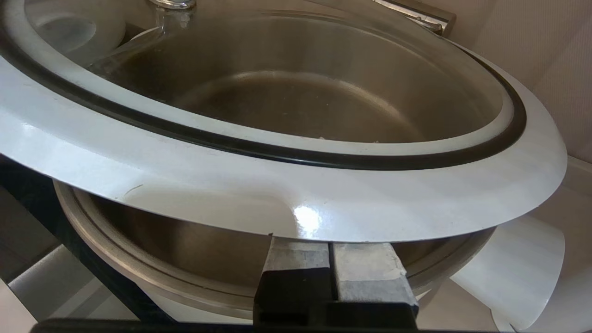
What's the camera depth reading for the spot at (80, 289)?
0.229 metres

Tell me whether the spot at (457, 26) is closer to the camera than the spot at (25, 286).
No

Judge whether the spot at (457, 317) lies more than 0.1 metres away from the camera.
Yes

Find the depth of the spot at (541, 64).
0.299 metres

